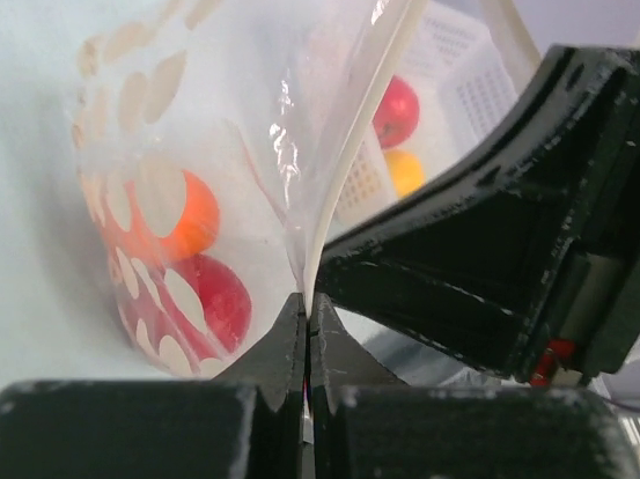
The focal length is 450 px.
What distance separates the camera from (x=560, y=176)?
0.123m

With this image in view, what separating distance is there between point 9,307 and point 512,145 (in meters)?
0.292

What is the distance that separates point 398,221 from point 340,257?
2.3 centimetres

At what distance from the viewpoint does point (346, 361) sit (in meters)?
0.090

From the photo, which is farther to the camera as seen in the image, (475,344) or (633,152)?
(475,344)

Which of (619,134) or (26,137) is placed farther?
(26,137)

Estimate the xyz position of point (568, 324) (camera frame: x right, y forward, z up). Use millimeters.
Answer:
(71, 132, -24)

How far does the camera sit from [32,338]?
27.7 cm

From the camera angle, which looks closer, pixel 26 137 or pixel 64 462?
pixel 64 462

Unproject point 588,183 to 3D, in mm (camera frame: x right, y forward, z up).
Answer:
(69, 118, 15)

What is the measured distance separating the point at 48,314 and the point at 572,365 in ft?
0.955

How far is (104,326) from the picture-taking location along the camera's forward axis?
0.304 metres

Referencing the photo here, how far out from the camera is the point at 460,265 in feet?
0.471

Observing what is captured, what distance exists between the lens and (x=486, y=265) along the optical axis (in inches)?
5.55

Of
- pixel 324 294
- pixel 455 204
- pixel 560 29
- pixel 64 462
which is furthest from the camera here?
pixel 560 29

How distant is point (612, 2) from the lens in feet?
2.071

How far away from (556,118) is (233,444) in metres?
0.124

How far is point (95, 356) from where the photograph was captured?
0.296 metres

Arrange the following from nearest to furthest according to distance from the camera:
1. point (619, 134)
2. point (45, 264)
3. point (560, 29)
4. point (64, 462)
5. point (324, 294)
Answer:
point (64, 462), point (619, 134), point (324, 294), point (45, 264), point (560, 29)

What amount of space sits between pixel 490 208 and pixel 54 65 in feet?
1.110

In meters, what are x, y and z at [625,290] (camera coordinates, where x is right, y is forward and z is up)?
(0.082, 0.123, -0.014)

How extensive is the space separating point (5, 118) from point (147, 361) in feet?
0.623

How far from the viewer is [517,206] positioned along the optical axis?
5.08 inches
